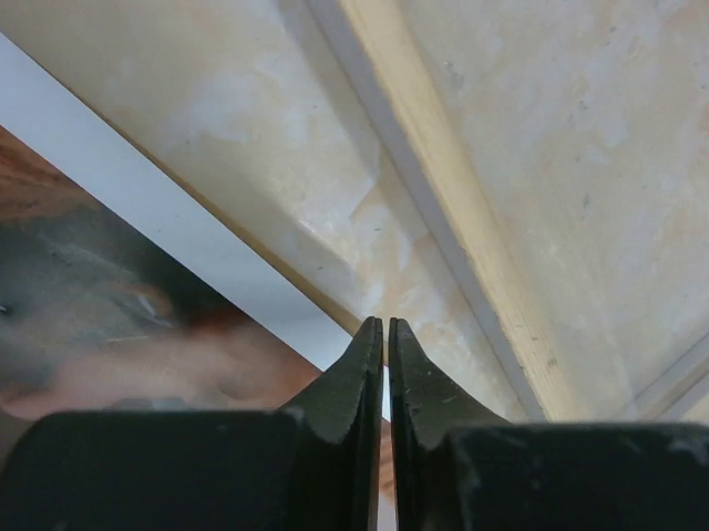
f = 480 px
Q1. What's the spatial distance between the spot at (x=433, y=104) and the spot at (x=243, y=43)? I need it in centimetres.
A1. 6.0 centimeters

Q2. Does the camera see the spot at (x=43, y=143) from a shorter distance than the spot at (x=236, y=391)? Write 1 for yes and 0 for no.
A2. 1

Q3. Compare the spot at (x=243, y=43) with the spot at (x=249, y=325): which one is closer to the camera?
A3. The spot at (x=243, y=43)

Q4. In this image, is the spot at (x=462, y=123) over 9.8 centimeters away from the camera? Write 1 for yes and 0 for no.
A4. 1

